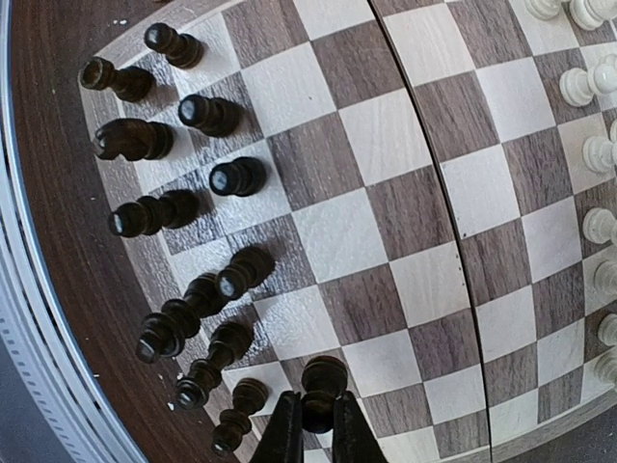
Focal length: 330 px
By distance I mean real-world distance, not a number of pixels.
Question: How much distance lies between pixel (101, 366) and pixel (590, 133), point to point?
Answer: 324 millimeters

Question: What's the extra depth of pixel (77, 119) beyond pixel (590, 133)?
Answer: 56 millimeters

Question: Tell me how far into the scene pixel (244, 88) sits, measured from the camera.
Answer: 120 millimeters

Question: What's the length of the vector from pixel (77, 119) to pixel (167, 103)?
Answer: 91 millimeters

Question: Between pixel (244, 88) and pixel (369, 285), what's the distance?
Answer: 93 millimeters

Question: how much further back is pixel (101, 366) compared to pixel (215, 71)
Answer: 72 millimeters

Question: Estimate depth: pixel (369, 285).
Answer: 128 millimeters

